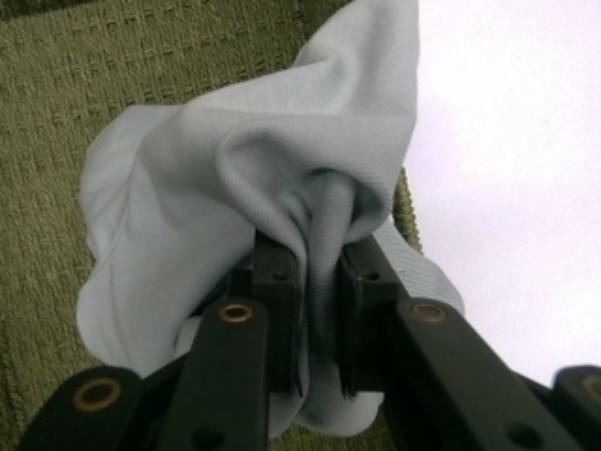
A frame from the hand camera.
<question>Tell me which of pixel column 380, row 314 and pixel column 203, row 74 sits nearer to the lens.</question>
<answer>Pixel column 380, row 314 is the nearer one.</answer>
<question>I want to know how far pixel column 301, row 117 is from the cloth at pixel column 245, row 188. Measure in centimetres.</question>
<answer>Roughly 2.1 cm.</answer>
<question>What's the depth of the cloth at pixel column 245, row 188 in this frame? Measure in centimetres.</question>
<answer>9.1 cm from the camera.</answer>
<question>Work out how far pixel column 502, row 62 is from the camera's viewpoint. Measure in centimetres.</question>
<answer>I'd estimate 30.0 cm.</answer>
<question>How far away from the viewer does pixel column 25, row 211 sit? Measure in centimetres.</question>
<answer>Pixel column 25, row 211 sits about 25.5 cm away.</answer>
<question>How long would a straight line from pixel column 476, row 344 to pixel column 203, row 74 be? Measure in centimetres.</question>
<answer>Close to 25.1 cm.</answer>
